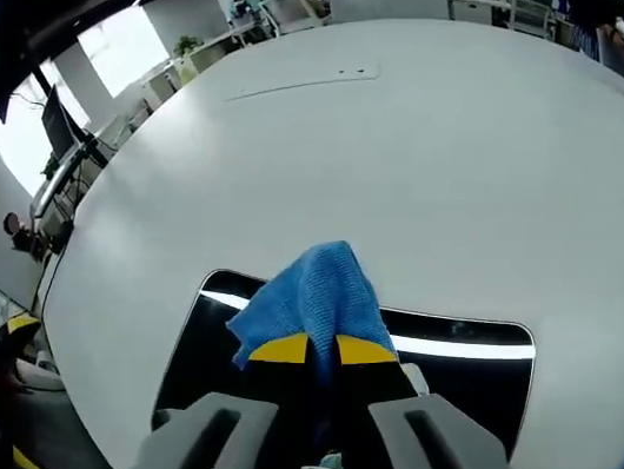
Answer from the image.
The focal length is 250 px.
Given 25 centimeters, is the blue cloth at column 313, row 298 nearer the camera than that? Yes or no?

yes

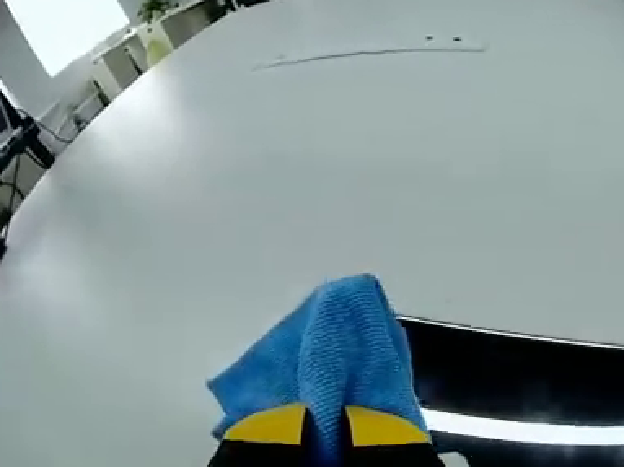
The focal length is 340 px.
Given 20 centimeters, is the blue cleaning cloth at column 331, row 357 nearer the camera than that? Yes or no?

yes

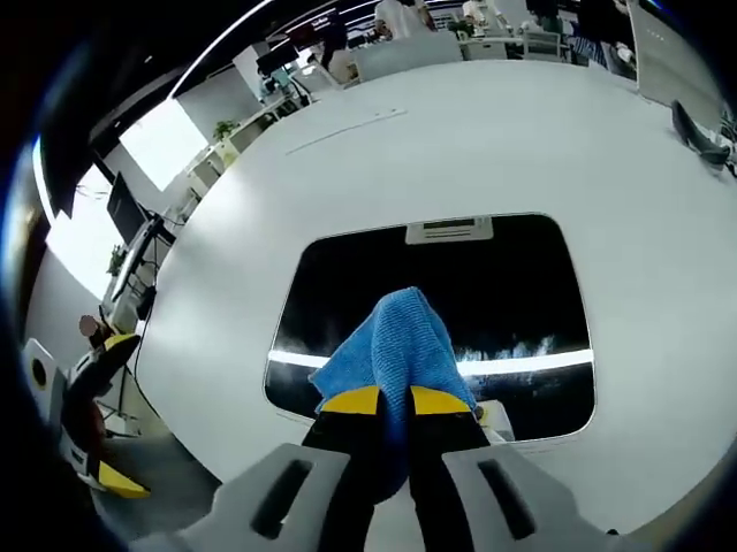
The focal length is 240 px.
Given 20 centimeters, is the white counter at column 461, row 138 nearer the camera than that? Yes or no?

no

